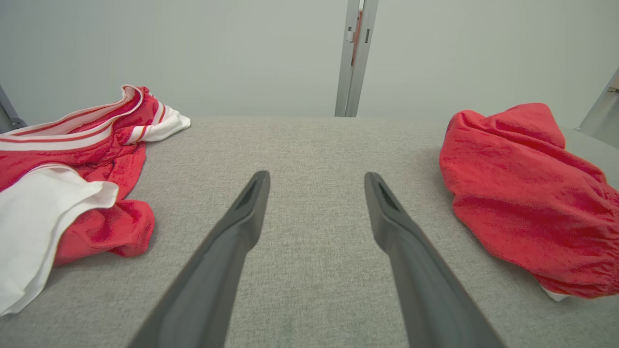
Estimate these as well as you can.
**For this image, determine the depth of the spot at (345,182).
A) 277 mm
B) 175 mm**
A) 277 mm

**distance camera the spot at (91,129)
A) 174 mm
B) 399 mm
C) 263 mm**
C) 263 mm

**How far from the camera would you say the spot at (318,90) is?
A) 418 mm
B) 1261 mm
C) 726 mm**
C) 726 mm

